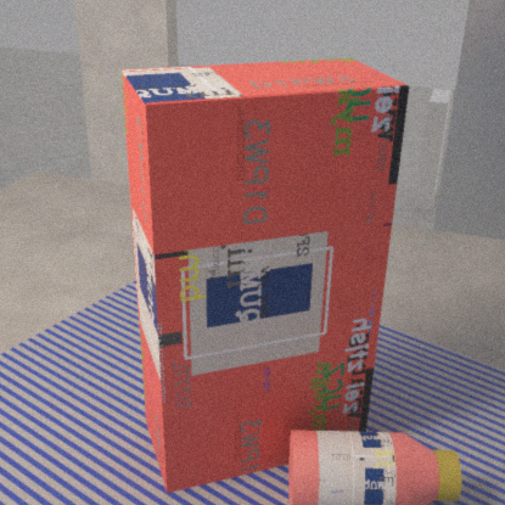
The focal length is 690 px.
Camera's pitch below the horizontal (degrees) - 28°
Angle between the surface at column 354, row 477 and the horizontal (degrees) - 50°
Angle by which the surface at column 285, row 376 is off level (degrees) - 90°
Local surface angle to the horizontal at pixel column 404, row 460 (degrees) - 26°
